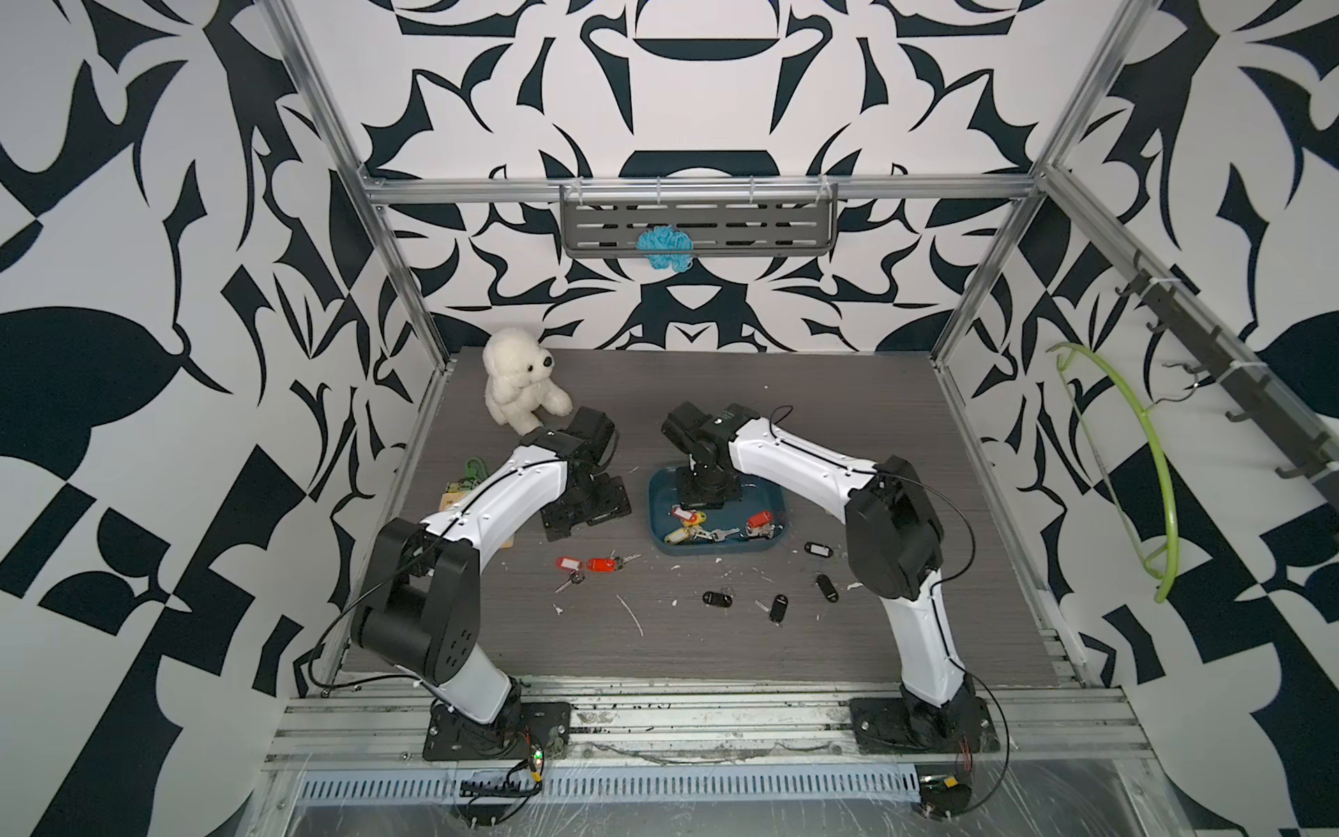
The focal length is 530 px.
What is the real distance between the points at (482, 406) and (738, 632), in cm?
66.0
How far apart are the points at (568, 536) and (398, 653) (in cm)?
41.3
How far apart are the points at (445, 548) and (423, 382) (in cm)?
86.8
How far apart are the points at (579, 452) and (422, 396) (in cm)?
73.7
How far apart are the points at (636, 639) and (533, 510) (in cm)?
37.9
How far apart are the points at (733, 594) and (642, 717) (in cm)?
23.0
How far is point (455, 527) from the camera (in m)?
0.486
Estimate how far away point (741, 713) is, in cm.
77.1
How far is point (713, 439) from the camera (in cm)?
67.5
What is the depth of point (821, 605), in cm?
87.2
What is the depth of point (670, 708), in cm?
78.3
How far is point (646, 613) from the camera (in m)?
0.862
